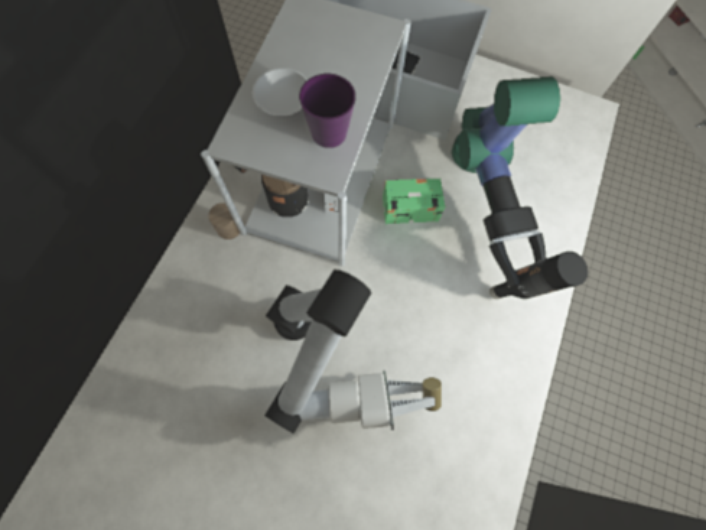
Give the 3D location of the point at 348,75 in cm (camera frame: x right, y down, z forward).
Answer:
(-0.7, -32.2, 80.5)

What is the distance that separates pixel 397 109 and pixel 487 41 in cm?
54.0

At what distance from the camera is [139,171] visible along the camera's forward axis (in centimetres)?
144.5

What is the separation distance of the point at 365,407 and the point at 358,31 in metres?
0.652

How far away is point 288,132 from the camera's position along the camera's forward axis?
76.6 centimetres

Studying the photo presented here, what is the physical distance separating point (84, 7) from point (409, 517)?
1.210m

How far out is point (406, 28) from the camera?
2.801 feet

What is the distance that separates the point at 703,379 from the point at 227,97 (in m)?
2.044

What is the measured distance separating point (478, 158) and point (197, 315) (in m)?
0.638

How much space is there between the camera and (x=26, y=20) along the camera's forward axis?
0.913m

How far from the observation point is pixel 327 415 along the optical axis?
0.845 m

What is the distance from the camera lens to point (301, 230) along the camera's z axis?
3.438ft

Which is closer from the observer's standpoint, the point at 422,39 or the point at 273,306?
the point at 273,306

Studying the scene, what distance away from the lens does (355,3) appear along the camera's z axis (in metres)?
1.177

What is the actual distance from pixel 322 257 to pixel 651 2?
3.303ft

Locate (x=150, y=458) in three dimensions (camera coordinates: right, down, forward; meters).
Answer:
(-0.364, 0.347, 0.911)

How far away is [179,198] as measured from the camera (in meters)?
1.738

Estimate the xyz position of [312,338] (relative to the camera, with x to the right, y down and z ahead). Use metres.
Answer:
(-0.055, 0.100, 0.673)

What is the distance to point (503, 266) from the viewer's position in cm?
88.9
